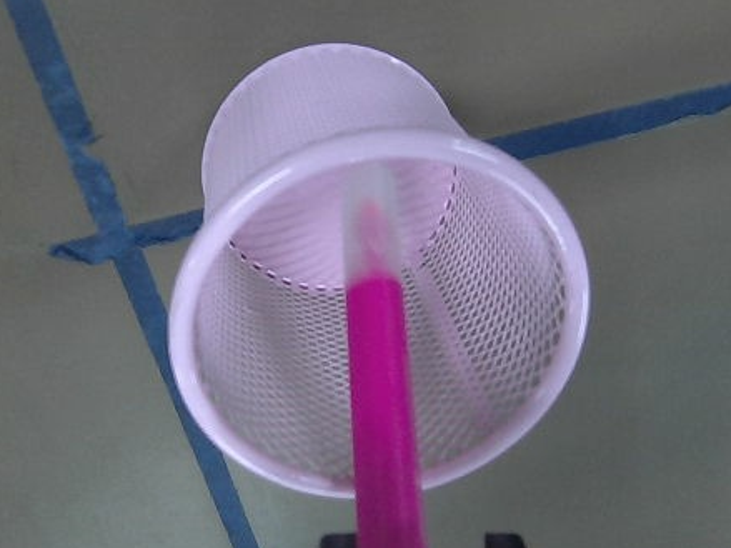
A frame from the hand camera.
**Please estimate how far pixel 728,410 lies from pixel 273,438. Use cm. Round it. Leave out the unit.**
23

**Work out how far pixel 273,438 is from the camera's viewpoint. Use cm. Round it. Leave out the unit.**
18

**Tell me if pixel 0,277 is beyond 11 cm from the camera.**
yes

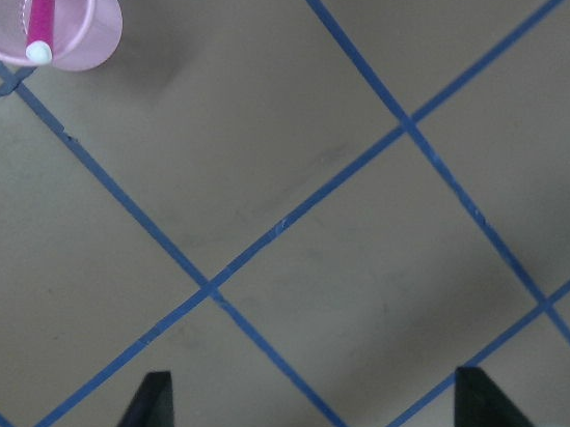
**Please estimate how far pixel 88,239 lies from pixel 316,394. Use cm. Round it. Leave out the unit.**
27

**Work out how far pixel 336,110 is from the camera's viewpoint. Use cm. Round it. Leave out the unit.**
43

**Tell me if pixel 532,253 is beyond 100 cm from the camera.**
no

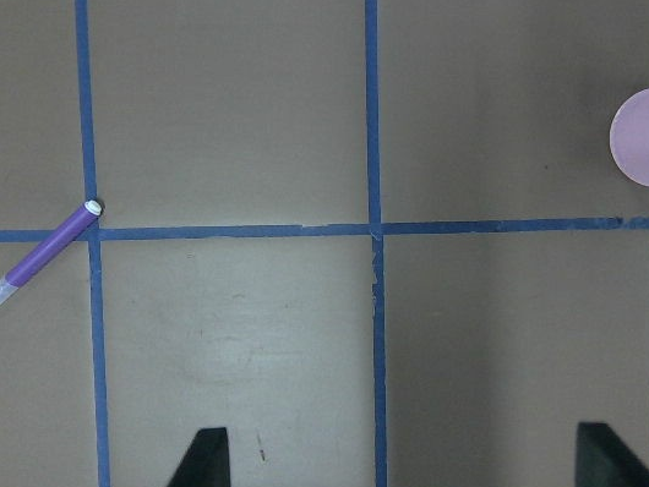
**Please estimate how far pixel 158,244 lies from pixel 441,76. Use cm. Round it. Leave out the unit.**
28

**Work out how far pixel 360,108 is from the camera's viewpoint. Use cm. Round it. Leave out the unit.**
47

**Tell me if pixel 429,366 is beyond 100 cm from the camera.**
no

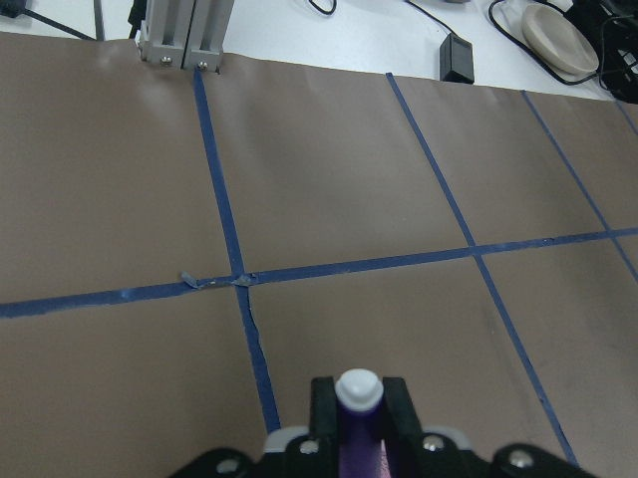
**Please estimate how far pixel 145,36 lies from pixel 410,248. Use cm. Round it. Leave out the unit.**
29

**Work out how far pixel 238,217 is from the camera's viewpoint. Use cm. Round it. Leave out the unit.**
37

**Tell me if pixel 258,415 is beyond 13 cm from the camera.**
yes

